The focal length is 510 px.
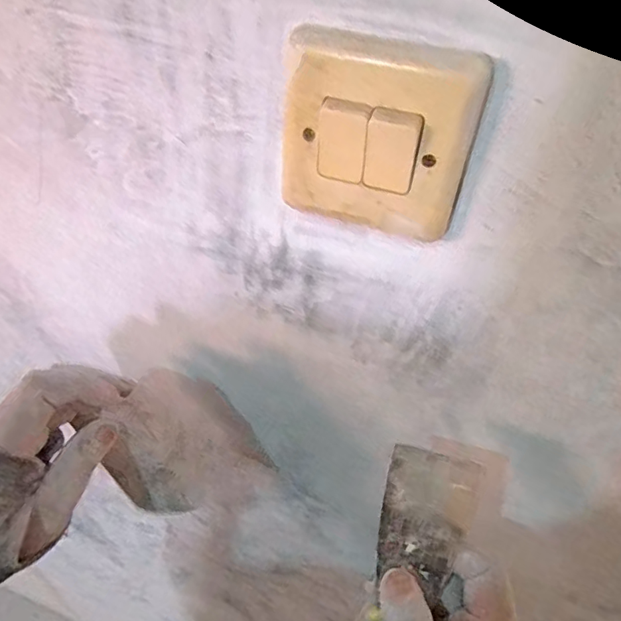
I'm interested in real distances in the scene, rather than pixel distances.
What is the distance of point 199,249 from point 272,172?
0.256 ft

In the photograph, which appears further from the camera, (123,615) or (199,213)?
(123,615)

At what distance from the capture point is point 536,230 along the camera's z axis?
22.1 centimetres

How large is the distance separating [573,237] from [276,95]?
0.466 feet

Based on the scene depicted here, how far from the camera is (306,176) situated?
0.233m

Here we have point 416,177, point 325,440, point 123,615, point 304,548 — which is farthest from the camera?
point 123,615

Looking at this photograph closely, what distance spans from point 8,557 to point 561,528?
33.6 cm

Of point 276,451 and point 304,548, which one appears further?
point 304,548

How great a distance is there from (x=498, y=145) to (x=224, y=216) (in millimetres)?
145

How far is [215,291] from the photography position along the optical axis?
0.316m

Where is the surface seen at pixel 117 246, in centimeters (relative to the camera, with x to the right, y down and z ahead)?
(-12.4, -4.1, 32.5)

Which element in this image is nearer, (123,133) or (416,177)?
(416,177)

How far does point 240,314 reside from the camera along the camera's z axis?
322 mm

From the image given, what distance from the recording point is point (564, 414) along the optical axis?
27.7 cm

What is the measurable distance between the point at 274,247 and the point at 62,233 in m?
0.155

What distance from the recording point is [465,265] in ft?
0.796

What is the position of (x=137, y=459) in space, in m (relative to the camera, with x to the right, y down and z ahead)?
(-0.110, 0.095, 0.322)

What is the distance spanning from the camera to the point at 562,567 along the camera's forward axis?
37.0cm

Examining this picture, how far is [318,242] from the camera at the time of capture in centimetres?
26.4

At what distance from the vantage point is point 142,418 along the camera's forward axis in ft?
1.023

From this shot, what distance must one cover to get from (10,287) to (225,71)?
0.898ft

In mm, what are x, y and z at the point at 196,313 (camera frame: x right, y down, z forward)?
(-75, 2, 336)

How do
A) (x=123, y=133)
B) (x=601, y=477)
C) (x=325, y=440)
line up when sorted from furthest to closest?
(x=325, y=440) → (x=601, y=477) → (x=123, y=133)
